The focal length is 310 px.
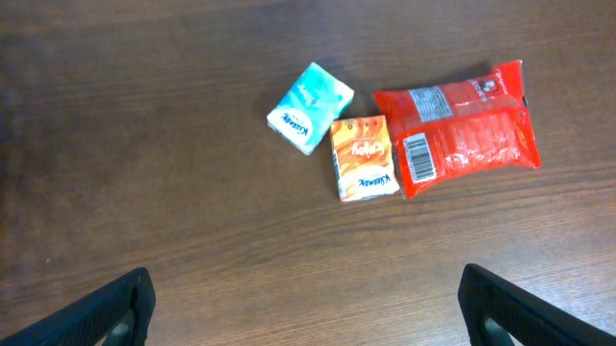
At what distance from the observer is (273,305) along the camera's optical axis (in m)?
0.282

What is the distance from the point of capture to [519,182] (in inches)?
12.88

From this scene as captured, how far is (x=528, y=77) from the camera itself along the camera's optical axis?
357 millimetres

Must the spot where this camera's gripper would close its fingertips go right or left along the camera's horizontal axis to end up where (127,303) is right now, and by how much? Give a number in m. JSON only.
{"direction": "left", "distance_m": 0.047}

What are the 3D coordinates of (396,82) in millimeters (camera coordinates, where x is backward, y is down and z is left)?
(-342, -101, -96)

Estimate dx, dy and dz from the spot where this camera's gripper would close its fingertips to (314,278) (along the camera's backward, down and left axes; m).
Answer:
(-0.195, 0.064, -0.006)

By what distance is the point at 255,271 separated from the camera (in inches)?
11.32

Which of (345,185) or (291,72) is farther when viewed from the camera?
(291,72)

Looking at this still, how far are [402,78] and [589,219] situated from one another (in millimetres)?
245

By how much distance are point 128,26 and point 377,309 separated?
1.270 ft

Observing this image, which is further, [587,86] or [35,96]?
[587,86]

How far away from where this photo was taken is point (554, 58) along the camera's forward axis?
0.365m

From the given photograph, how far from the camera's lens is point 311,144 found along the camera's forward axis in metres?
0.291

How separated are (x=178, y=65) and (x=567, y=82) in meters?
0.439

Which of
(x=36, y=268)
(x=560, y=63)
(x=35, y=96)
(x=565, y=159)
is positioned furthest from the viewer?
(x=560, y=63)

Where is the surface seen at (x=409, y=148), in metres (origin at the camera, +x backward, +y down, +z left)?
(-0.292, -0.024, -0.094)

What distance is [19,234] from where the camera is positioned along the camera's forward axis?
10.98 inches

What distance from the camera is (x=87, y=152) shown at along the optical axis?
30.0 centimetres

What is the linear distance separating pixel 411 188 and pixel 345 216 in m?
0.068

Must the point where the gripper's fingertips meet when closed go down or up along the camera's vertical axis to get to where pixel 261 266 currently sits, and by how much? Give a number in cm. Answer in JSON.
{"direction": "down", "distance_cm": 5.2}

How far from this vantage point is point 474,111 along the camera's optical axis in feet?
0.980

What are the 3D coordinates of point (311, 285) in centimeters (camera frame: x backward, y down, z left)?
(-28.8, 10.4, -0.2)

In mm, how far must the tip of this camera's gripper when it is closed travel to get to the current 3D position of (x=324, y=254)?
205

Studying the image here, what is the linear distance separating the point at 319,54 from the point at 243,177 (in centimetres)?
15.9

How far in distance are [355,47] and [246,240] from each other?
0.782 ft

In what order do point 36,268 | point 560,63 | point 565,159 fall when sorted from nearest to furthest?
point 36,268 < point 565,159 < point 560,63

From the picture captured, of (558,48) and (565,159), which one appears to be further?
(558,48)
